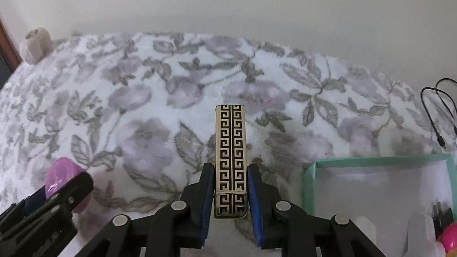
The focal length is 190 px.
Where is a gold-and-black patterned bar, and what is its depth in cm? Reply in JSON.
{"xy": [230, 154], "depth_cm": 12.5}
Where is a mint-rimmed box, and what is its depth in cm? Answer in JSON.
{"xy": [379, 159], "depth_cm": 13.6}
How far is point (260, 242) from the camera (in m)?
0.067
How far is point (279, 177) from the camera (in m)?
0.162
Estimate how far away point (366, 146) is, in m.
0.172
